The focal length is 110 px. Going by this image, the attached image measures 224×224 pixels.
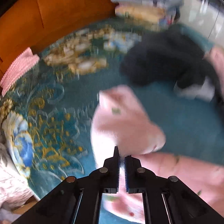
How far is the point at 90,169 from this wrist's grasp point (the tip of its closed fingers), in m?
0.089

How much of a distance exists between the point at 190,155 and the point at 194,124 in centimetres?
8.6

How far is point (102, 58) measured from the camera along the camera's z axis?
339 mm

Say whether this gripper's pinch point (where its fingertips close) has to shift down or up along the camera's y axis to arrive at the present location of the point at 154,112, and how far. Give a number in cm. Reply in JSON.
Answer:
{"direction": "up", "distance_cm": 4.4}

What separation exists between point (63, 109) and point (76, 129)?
2.60 inches

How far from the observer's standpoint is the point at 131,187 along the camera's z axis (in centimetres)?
6.0

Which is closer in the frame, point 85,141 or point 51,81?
point 85,141

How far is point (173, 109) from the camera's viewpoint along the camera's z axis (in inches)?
9.16

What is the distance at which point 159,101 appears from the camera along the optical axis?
0.243 meters

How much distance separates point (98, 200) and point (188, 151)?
0.737 feet

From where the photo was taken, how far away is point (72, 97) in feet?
0.836

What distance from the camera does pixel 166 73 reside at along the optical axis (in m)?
0.226

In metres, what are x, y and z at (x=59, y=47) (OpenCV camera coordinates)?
(-0.268, -0.325, 0.407)

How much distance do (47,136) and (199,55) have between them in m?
0.420

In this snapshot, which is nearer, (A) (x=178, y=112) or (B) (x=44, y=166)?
(B) (x=44, y=166)

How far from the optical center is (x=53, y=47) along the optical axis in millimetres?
411

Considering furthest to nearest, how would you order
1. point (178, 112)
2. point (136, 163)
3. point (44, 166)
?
1. point (178, 112)
2. point (44, 166)
3. point (136, 163)

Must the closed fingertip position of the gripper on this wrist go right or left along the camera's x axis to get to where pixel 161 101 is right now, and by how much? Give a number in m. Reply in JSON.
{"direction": "right", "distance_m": 0.114}

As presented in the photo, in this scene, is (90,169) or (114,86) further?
(114,86)

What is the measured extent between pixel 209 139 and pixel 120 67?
33.5 cm

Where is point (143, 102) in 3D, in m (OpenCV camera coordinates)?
(0.074, -0.023, 0.242)

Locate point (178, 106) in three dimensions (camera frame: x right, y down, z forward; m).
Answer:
(0.172, -0.016, 0.236)

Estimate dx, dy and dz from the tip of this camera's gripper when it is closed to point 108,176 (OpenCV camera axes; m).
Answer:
(-0.013, 0.005, -0.056)

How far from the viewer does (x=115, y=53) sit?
1.159ft

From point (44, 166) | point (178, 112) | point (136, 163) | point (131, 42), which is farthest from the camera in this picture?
point (131, 42)

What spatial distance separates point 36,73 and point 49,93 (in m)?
0.157

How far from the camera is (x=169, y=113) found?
0.746 ft
